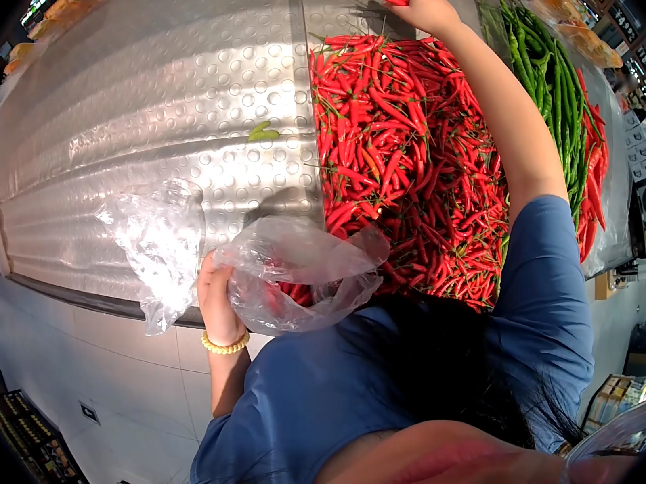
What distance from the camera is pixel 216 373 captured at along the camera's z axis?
28.7 centimetres

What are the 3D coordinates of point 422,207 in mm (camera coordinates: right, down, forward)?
(161, -56, 377)

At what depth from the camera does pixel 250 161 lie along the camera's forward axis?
15.55 inches

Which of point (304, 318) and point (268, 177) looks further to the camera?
point (268, 177)

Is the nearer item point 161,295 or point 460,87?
point 460,87

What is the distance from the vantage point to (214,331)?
0.263 metres

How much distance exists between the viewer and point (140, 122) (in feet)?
1.116

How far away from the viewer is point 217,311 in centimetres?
25.3

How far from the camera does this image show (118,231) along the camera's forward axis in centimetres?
37.1

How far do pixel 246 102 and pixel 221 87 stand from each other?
0.055 m

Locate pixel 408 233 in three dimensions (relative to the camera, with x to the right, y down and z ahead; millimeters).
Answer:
(142, -14, 399)

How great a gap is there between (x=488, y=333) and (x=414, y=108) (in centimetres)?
31.6

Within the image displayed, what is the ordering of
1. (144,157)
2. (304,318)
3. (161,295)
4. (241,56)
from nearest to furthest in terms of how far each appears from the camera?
(304,318)
(241,56)
(144,157)
(161,295)

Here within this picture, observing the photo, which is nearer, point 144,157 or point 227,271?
point 227,271

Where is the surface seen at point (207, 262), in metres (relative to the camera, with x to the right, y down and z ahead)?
(-0.140, 0.026, 0.280)

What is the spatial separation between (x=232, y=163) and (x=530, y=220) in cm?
43.3

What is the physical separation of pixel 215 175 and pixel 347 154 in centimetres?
23.3

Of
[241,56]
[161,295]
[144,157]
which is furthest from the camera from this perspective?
[161,295]

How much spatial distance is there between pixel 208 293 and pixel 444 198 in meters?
0.373

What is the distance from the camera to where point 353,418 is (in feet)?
0.511

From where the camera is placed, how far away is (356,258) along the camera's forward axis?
0.307 m

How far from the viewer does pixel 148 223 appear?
0.397 meters

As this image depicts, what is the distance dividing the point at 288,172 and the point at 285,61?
0.200 metres
